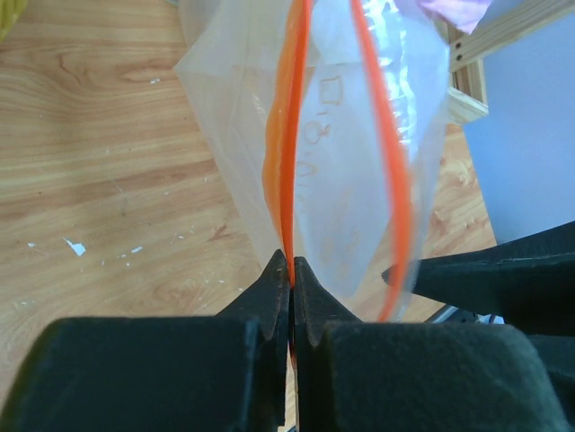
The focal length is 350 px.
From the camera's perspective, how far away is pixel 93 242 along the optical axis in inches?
10.59

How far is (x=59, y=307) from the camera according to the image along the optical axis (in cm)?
25.1

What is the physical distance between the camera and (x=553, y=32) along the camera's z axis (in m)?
0.541

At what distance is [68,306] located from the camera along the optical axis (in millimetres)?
253

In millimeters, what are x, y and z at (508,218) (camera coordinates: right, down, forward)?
(415, -2, 671)

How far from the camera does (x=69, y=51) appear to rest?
0.914 feet

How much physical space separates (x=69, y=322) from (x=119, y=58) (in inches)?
13.03

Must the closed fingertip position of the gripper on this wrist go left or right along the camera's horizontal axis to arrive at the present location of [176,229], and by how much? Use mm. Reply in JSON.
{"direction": "left", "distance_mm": 101}

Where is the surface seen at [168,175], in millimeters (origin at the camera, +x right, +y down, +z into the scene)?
(-111, -39, 311)

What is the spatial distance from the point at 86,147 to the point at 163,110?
75 mm

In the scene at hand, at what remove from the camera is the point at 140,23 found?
0.315 m

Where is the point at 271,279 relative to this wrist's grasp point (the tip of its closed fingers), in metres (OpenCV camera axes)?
(-0.006, 0.001, -0.037)

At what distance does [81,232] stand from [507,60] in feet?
2.253

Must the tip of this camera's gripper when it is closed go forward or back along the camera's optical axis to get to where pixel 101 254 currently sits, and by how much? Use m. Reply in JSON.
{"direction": "forward", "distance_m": 0.121}

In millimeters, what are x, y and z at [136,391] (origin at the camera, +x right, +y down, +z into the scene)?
(-14, 15, 30)

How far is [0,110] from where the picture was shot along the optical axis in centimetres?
24.8

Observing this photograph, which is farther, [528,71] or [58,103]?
[528,71]

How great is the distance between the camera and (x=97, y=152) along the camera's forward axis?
0.280 metres

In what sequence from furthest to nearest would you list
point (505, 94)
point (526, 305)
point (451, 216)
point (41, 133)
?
point (505, 94)
point (451, 216)
point (41, 133)
point (526, 305)

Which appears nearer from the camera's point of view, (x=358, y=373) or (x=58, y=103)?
(x=358, y=373)

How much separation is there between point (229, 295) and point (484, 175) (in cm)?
57.6

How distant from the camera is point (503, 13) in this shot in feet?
1.782

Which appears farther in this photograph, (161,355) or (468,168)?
(468,168)

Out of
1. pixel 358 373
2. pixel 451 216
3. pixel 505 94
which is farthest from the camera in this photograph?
pixel 505 94

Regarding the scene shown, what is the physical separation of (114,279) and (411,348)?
0.287 metres

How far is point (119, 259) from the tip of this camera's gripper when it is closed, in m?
0.188

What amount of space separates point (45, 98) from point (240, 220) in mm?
185
